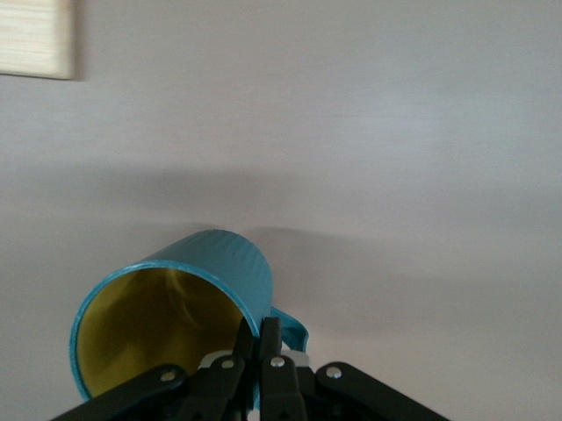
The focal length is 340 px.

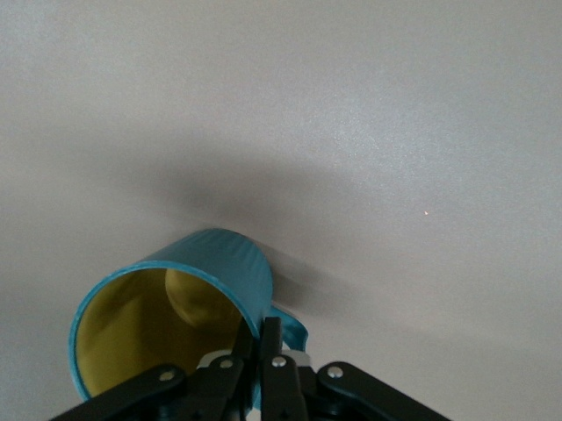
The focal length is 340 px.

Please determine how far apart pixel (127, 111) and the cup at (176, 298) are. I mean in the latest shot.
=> The cup at (176, 298) lies at a distance from pixel (127, 111) of about 12.4 centimetres.
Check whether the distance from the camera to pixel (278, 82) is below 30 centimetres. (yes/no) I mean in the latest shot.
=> yes
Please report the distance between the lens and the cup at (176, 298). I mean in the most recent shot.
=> The picture puts the cup at (176, 298) at a depth of 22.8 centimetres.
